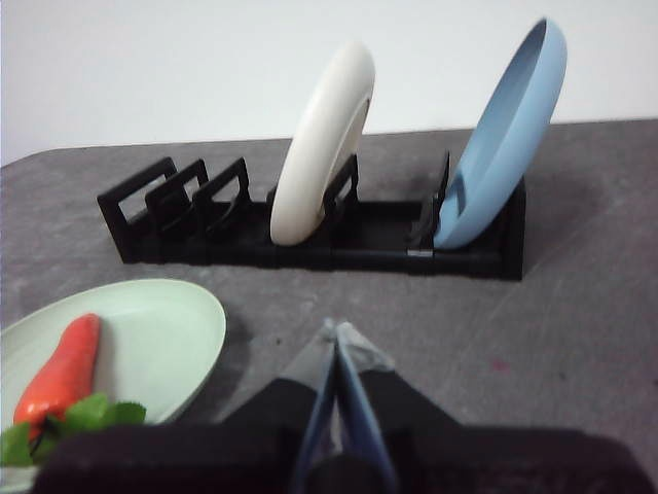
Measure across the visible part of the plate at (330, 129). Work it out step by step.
Actual size ≈ 17.7 cm
Opposite edges: (281, 244), (366, 48)
Size in the image = √((366 - 281)² + (244 - 48)²) = 214 px
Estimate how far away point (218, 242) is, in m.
0.480
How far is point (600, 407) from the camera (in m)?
0.268
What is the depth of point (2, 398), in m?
0.339
